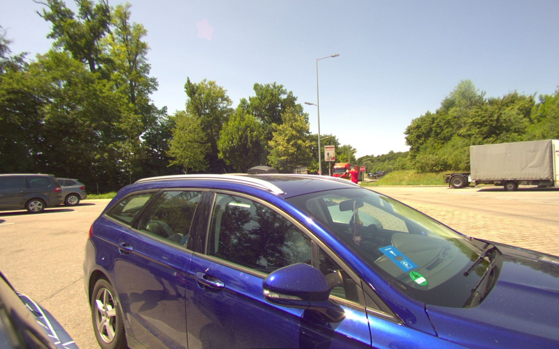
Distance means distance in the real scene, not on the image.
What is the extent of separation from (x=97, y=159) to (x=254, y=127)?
1749 cm

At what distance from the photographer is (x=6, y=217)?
38.7ft

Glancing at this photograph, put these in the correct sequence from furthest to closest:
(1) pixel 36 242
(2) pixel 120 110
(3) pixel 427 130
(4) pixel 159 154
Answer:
(3) pixel 427 130
(4) pixel 159 154
(2) pixel 120 110
(1) pixel 36 242

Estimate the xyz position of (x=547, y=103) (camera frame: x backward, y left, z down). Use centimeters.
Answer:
(-3587, -3363, -843)

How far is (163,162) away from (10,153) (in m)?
18.4

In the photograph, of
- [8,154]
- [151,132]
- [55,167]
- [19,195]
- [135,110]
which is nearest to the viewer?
[19,195]

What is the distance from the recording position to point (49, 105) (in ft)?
77.3

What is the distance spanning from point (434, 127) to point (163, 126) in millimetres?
40094

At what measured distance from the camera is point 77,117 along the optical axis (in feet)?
88.6

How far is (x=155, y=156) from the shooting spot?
4118cm

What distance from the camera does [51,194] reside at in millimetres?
13016

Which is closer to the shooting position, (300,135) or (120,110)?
(300,135)

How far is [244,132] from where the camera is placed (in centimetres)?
3515

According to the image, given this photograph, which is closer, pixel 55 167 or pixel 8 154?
pixel 8 154

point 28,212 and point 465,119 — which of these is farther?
point 465,119

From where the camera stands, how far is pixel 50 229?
8.66m

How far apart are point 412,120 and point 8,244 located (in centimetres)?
5548

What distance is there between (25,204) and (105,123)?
14.7 meters

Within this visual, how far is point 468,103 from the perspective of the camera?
42880 mm

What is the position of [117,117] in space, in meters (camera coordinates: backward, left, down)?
(-27.75, 15.06, -5.17)

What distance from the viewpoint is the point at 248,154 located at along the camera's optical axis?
113 ft

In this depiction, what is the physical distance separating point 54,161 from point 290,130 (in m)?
19.8

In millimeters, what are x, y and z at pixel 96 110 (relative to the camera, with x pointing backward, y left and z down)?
(-29599, 18205, -6305)
